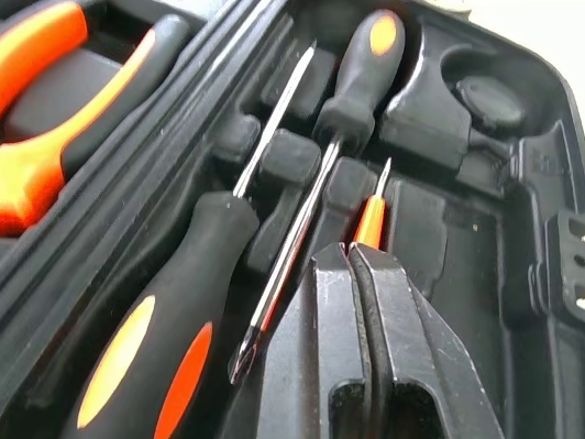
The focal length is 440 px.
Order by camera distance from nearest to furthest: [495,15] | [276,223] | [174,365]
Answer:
[174,365], [276,223], [495,15]

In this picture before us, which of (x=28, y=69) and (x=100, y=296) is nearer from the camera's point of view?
(x=100, y=296)

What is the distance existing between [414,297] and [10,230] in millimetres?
106

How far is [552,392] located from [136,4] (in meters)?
0.20

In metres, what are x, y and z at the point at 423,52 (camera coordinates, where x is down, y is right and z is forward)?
(-0.076, 0.060, 0.195)

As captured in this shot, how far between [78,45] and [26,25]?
0.02 meters

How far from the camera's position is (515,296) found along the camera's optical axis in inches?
5.62

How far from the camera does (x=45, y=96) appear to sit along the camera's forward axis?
14.5 cm

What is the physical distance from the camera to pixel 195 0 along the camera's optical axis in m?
0.18

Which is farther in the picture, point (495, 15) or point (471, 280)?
point (495, 15)

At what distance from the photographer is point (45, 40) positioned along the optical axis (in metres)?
0.15

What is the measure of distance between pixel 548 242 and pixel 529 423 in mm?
60

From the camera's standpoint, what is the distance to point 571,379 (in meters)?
0.12

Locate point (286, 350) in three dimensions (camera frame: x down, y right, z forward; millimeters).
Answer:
(19, -1, 62)

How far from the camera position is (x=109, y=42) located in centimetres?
17.1

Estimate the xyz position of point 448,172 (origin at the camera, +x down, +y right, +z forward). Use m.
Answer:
(-0.019, 0.062, 0.169)

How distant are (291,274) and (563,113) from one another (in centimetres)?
15.1

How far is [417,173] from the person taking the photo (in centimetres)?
17.2

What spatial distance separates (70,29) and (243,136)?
0.245ft

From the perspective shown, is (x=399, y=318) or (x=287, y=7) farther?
(x=287, y=7)

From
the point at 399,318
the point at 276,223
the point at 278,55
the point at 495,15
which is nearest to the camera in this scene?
the point at 399,318

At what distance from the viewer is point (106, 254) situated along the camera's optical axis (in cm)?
10.9

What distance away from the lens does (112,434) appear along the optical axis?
9.1cm
